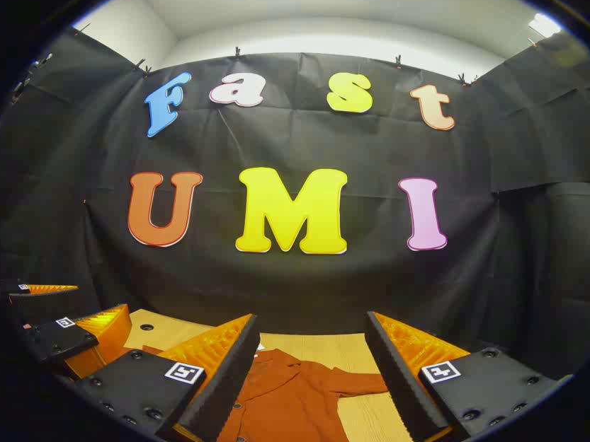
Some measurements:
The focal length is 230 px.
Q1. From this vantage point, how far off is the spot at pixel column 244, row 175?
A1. The spot at pixel column 244, row 175 sits about 29.9 inches away.

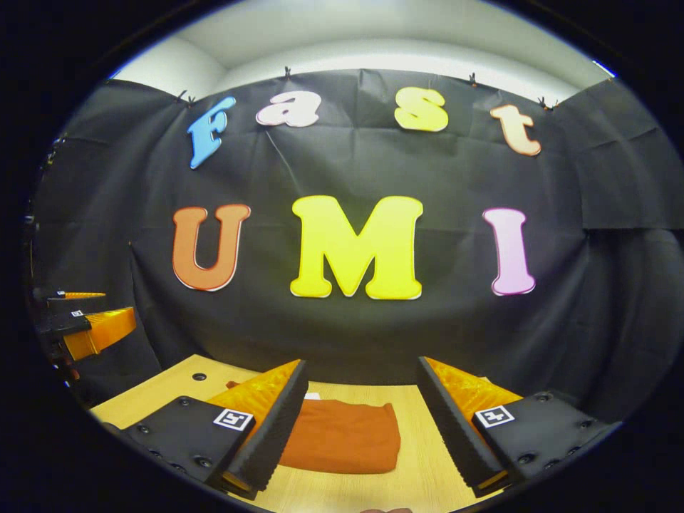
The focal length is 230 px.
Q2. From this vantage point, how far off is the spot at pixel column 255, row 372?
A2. The spot at pixel column 255, row 372 sits about 25.4 inches away.

